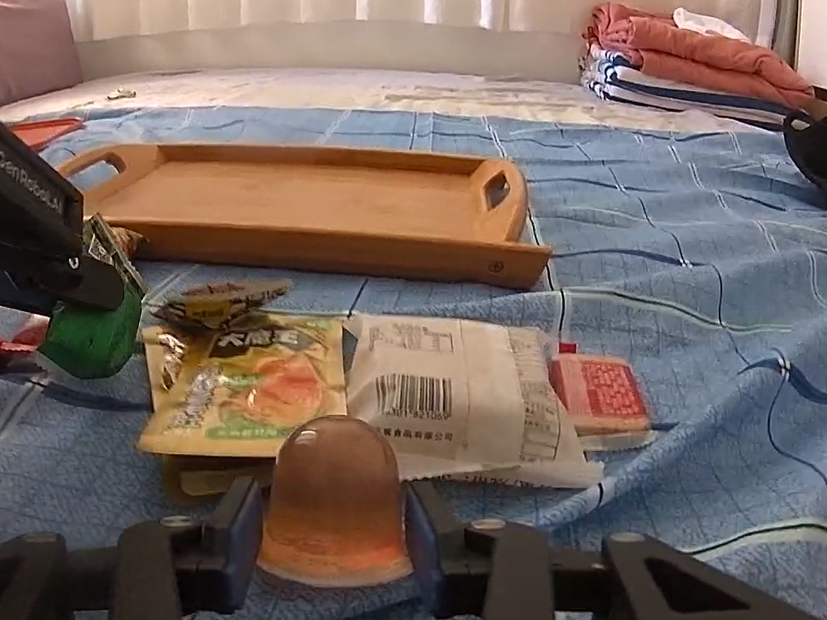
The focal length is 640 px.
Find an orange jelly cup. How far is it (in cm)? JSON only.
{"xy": [336, 495], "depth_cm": 13.1}
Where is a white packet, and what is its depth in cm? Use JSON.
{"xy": [451, 384], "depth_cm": 20.3}
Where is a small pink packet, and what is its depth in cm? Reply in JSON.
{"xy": [597, 394], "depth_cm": 23.8}
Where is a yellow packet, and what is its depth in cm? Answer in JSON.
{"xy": [247, 384], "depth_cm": 21.5}
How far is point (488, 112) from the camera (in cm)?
102.4
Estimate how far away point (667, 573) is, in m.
0.076
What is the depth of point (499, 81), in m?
1.546
